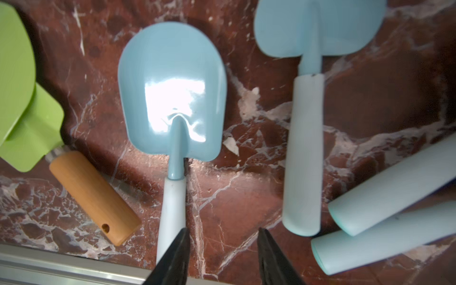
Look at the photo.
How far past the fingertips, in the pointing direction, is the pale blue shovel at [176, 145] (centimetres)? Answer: 4.8
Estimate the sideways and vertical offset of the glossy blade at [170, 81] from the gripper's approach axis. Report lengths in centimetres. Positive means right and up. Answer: -3.8, 7.4
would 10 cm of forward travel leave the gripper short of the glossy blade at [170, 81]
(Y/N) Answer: N
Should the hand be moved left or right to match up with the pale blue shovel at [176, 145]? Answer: left
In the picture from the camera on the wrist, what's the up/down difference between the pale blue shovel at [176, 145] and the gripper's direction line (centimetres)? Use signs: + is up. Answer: 3.1
